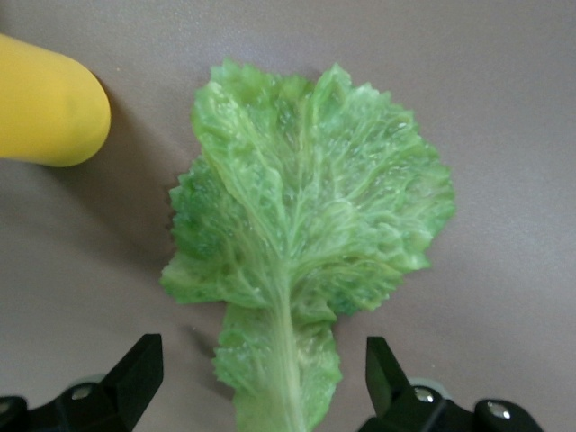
Can you tell if the spot at <48, 175> is more than 290 millimetres away from the camera?
[A] Yes
[B] No
[B] No
Distance from camera: which is greater, the spot at <135, 382> or the spot at <110, 217>?
[A] the spot at <110, 217>
[B] the spot at <135, 382>
[A] the spot at <110, 217>
In three-dimensional space, how far apart are the spot at <460, 247> and the spot at <48, 175>?
[A] 43 millimetres
[B] 90 millimetres
[C] 191 millimetres
[D] 403 millimetres
[C] 191 millimetres
how far away is the spot at <346, 122> from the camera in this shot
[A] 241 millimetres
[B] 140 millimetres
[B] 140 millimetres
Camera distance of the spot at <314, 62>?
[A] 147 millimetres
[B] 425 millimetres
[C] 724 millimetres
[D] 250 millimetres
[A] 147 millimetres
